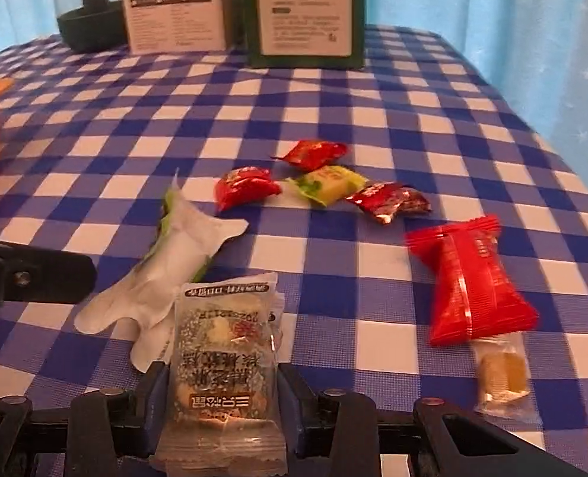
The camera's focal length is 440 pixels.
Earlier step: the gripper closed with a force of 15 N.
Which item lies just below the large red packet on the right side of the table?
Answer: A small clear-wrapped brown sweet
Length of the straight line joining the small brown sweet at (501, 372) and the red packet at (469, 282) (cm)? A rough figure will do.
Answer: I'd say 4 centimeters.
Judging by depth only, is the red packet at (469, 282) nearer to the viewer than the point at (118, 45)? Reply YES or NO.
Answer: YES
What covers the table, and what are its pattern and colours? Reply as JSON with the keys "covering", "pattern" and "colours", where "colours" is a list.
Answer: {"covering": "tablecloth", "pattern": "checked", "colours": ["blue", "white"]}
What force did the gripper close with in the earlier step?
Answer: 15 N
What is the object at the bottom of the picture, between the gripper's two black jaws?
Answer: It is a clear plastic packet with dark printed writing and a snack inside.
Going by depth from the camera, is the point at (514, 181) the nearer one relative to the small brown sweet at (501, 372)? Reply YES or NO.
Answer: NO
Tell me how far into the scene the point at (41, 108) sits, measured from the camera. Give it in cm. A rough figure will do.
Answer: Close to 39 centimeters.
